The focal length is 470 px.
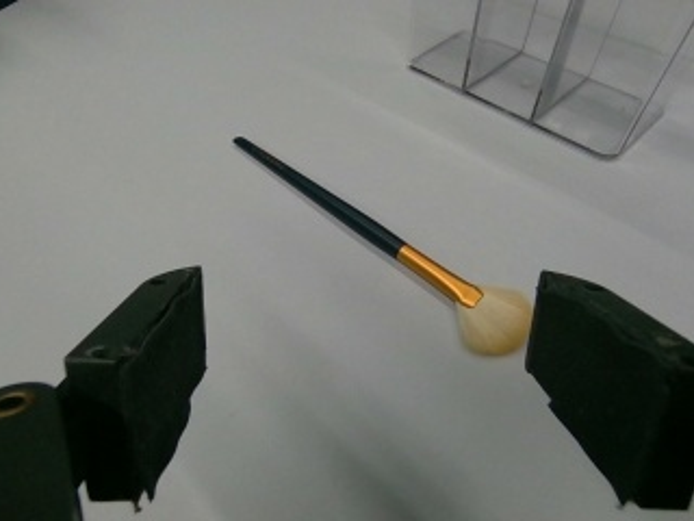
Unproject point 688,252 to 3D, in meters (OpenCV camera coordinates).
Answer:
(0.134, -0.003, 0.192)

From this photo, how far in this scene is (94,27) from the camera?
0.332m

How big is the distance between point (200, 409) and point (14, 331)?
0.287ft

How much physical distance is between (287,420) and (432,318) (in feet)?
0.209

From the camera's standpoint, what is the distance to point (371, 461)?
145 millimetres

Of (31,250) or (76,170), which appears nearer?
(31,250)

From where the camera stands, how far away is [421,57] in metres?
0.268

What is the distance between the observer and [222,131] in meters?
0.249

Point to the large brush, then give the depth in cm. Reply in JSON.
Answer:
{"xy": [371, 231], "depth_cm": 19.7}

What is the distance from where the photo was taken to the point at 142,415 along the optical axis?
0.066 metres

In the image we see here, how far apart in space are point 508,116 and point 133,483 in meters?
0.239

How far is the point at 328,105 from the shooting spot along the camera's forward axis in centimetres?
25.9

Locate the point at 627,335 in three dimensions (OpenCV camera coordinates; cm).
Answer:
(4.3, 1.2, 7.5)

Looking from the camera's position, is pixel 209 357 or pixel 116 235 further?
pixel 116 235

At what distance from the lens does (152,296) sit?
0.080 meters

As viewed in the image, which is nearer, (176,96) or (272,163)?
(272,163)

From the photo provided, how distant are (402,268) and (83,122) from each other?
20.4cm

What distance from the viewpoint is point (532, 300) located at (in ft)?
0.590

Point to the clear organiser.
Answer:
(564, 66)
